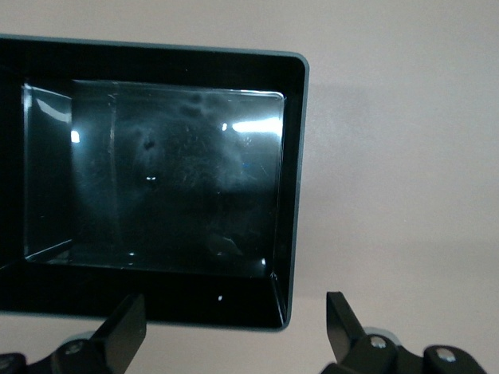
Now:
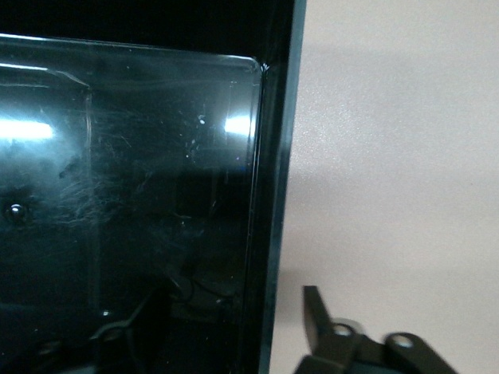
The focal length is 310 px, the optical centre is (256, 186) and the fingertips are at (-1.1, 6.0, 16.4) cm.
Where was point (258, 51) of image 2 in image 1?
[285, 90]
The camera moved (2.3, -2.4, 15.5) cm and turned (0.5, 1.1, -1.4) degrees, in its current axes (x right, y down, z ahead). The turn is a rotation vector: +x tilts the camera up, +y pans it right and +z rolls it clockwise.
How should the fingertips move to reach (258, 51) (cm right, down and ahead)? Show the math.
In image 1: (285, 90)
Lens distortion: small
With the camera's turn undone = (285, 90) rotated by (-0.5, -1.1, 1.4) degrees = (281, 94)
Parallax in y = 94 - 51 = 43 px
Pixels from centre = 94 - 186 = -92 px
Depth = (focal length * move down - pixels from centre * move ahead) / parallax = (310 * (-2.4) - (-92) * 15.5) / 43 = (-744 - (-1426)) / 43 = 682 / 43 = 15.9 cm
Right of the camera = (x - centre x) * depth / focal length = (258 - 256) * 15.9 / 310 = 0.1 cm
Down from the camera = (y - centre y) * depth / focal length = (51 - 186) * 15.9 / 310 = -6.9 cm
Offset = (right, down, depth) - fingertips = (0.1, -6.9, 15.9) - (-1.1, 6.0, 16.4) = (1.2, -12.9, -0.5) cm
Is that point where the fingertips would close? no
